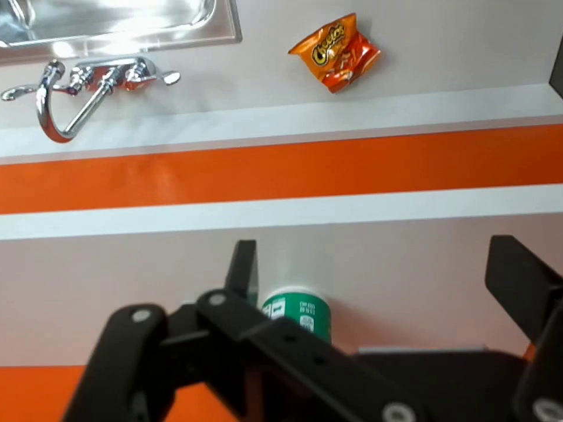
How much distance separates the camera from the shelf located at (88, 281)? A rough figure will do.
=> around 35 cm
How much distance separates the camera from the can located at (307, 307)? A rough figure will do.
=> around 32 cm
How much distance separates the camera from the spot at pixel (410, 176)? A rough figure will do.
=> around 64 cm
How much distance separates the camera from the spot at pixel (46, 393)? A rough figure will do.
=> around 44 cm
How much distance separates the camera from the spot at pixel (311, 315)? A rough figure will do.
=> around 32 cm
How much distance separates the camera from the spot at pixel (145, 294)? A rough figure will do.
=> around 35 cm
